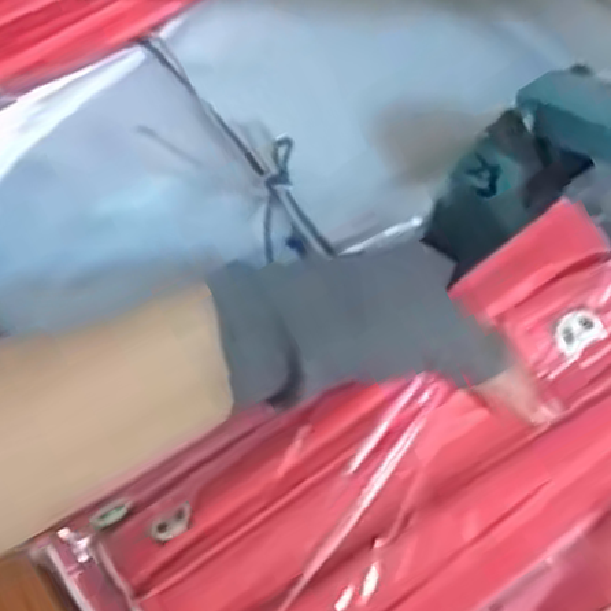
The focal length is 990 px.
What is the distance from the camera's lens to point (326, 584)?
368 mm

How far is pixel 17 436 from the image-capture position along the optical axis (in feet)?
1.161

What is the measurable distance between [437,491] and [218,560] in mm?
90

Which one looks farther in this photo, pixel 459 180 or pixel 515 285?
pixel 459 180

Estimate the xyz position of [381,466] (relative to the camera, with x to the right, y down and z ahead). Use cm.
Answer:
(2.9, 6.2, 37.8)

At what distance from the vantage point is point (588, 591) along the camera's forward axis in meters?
0.357

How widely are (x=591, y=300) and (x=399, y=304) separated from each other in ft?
0.250

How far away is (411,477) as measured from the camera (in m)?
0.375

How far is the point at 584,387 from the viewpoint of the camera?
0.382 m

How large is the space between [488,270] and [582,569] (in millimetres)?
121

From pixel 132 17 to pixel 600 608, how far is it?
41.8 centimetres

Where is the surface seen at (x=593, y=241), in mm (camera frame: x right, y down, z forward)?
(115, -25, 394)

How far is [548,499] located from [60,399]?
0.182 meters

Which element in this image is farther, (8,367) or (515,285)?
(515,285)

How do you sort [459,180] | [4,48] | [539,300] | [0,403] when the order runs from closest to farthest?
[0,403] → [539,300] → [459,180] → [4,48]

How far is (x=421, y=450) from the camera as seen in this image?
14.87 inches

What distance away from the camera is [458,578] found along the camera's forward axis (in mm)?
361

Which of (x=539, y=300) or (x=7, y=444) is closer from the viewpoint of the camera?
(x=7, y=444)

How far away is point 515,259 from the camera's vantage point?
1.292 ft

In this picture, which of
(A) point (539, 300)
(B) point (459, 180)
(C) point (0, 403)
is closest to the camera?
(C) point (0, 403)

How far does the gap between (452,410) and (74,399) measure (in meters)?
0.142

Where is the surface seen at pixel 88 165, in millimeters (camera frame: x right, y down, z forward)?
(-115, -74, 546)

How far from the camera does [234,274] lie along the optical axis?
382mm
